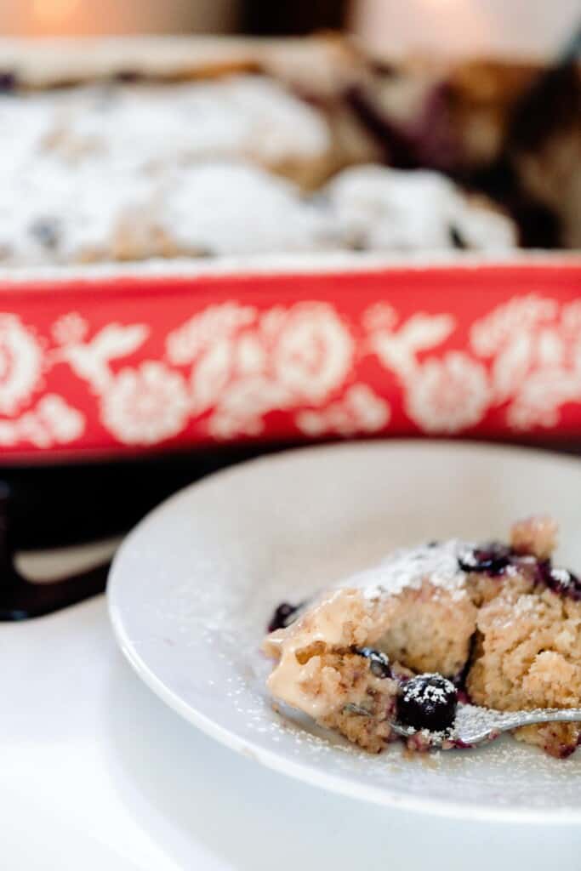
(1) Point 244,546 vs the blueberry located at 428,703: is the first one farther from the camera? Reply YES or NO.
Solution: YES
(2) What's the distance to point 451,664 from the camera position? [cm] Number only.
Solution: 37.2
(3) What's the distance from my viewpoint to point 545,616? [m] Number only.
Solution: 0.366
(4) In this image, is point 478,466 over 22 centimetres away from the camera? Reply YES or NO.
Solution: YES
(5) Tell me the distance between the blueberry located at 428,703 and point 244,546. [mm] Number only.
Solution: 97
